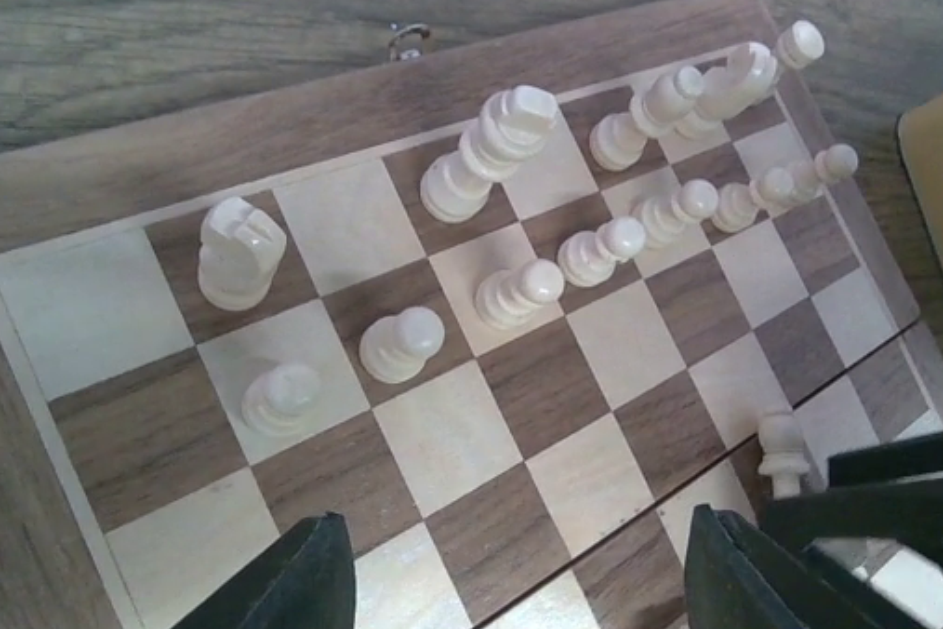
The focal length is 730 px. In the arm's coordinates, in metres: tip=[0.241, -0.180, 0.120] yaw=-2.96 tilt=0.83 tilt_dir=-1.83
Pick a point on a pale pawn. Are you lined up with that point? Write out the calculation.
Pale pawn: at (242, 242)
Where the gripper would land if it went straight down: (366, 540)
Error right in the picture ≈ -0.036 m
Error up in the picture ≈ 0.054 m
Picture right, in the arm's axes = (cos(yaw), sin(yaw)) = (cos(-2.96), sin(-2.96)) = (-0.984, -0.181)
Picture up, in the arm's axes = (-sin(yaw), cos(yaw)) = (0.181, -0.984)
Move = error right × picture right + error up × picture up = -0.036 × (-0.984, -0.181) + 0.054 × (0.181, -0.984) = (0.045, -0.047) m
New position = tip + move = (0.241, -0.180) + (0.045, -0.047) = (0.286, -0.227) m
Distance to move = √(0.045² + (-0.047)²) = 0.065 m
Lined up (within 0.02 m)? 0.065 ≥ 0.02, so no
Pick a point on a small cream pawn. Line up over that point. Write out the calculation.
Small cream pawn: at (400, 341)
Where the gripper would land if it went straight down: (366, 540)
Error right in the picture ≈ 0.000 m
Error up in the picture ≈ 0.042 m
Picture right, in the arm's axes = (cos(yaw), sin(yaw)) = (cos(-2.96), sin(-2.96)) = (-0.984, -0.181)
Picture up, in the arm's axes = (-sin(yaw), cos(yaw)) = (0.181, -0.984)
Move = error right × picture right + error up × picture up = 0.000 × (-0.984, -0.181) + 0.042 × (0.181, -0.984) = (0.008, -0.041) m
New position = tip + move = (0.241, -0.180) + (0.008, -0.041) = (0.249, -0.221) m
Distance to move = √(0.008² + (-0.041)²) = 0.042 m
Lined up to begin with (within 0.02 m)? 0.042 ≥ 0.02, so no
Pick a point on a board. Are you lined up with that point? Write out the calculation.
Board: at (103, 481)
Where the gripper would land if it went straight down: (366, 540)
Error right in the picture ≈ -0.056 m
Error up in the picture ≈ 0.012 m
Picture right, in the arm's axes = (cos(yaw), sin(yaw)) = (cos(-2.96), sin(-2.96)) = (-0.984, -0.181)
Picture up, in the arm's axes = (-sin(yaw), cos(yaw)) = (0.181, -0.984)
Move = error right × picture right + error up × picture up = -0.056 × (-0.984, -0.181) + 0.012 × (0.181, -0.984) = (0.057, -0.002) m
New position = tip + move = (0.241, -0.180) + (0.057, -0.002) = (0.298, -0.182) m
Distance to move = √(0.057² + (-0.002)²) = 0.057 m
Lined up (within 0.02 m)? 0.057 ≥ 0.02, so no
